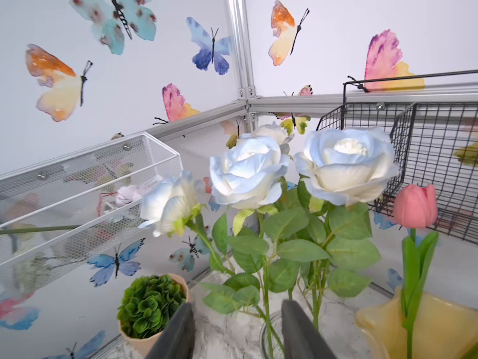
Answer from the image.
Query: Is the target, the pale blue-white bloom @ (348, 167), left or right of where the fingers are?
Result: right
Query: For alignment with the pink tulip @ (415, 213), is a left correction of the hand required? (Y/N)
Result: N
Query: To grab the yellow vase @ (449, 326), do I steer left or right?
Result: right
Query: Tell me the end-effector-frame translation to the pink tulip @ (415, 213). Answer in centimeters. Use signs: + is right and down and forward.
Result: (18.3, 2.7, 12.6)
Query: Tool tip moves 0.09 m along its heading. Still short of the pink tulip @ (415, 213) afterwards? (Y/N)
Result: Y
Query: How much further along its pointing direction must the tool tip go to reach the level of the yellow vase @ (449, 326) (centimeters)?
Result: 9.0
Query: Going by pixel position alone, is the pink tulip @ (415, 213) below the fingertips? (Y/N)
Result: N
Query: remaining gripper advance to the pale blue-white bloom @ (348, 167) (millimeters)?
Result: 97
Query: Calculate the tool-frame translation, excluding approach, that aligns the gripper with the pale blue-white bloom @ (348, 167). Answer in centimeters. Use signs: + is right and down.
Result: (8.9, -2.9)
